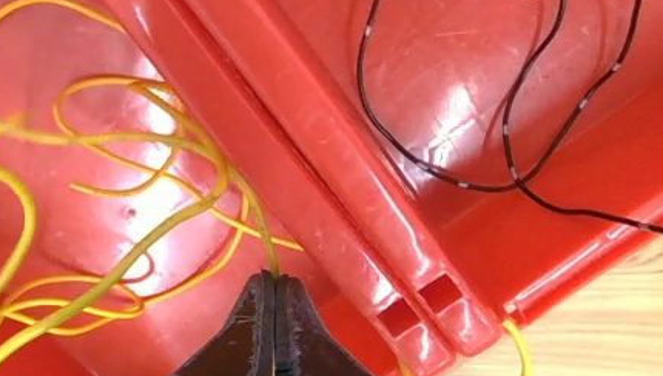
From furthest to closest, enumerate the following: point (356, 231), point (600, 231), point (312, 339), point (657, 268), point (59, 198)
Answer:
1. point (657, 268)
2. point (59, 198)
3. point (600, 231)
4. point (356, 231)
5. point (312, 339)

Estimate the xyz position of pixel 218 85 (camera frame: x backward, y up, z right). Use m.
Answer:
(-0.116, 0.018, -0.020)

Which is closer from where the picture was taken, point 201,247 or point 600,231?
point 600,231

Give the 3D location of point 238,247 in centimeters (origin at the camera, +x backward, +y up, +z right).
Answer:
(-20.6, -1.9, -3.0)

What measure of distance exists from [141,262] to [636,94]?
0.517 ft

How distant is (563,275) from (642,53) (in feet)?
0.241

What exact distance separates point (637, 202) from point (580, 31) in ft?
0.178

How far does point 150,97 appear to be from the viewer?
18.6 centimetres

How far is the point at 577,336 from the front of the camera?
0.238m

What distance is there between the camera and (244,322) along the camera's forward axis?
0.363 ft

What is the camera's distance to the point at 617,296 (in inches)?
9.24

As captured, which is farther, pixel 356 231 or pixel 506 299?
pixel 506 299

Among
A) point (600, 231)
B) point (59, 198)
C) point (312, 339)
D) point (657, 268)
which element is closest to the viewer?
point (312, 339)

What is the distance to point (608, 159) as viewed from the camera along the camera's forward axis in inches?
7.52

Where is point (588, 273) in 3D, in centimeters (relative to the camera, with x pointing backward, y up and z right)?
(-17.6, -2.2, 6.6)

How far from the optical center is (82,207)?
19.6 centimetres

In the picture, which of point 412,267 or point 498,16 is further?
point 498,16

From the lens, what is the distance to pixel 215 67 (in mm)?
114

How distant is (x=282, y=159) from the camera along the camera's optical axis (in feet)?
0.400

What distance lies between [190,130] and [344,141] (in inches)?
3.27

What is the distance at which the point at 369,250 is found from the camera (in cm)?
13.0

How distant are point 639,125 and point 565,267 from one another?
5.0 cm

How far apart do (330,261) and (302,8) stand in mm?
84
